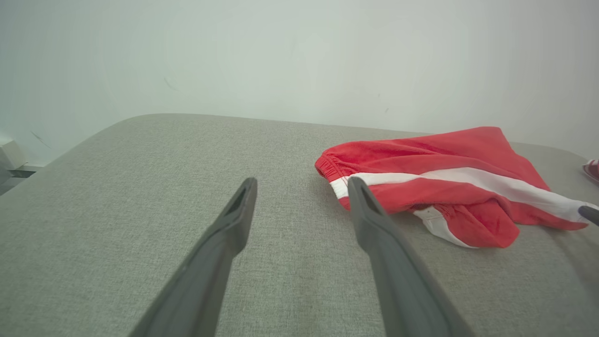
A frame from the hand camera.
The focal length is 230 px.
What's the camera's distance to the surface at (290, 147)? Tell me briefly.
Looks like 14.2 in.
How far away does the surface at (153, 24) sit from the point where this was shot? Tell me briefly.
20.5 in, roughly.
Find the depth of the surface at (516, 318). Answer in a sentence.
The surface at (516, 318) sits about 7.2 in away.
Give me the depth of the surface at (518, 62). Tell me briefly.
Approximately 21.5 in.
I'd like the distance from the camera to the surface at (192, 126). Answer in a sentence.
I'd say 16.6 in.
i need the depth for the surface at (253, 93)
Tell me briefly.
23.9 in from the camera.
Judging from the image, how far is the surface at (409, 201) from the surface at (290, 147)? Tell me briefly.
Best guess: 8.2 in.
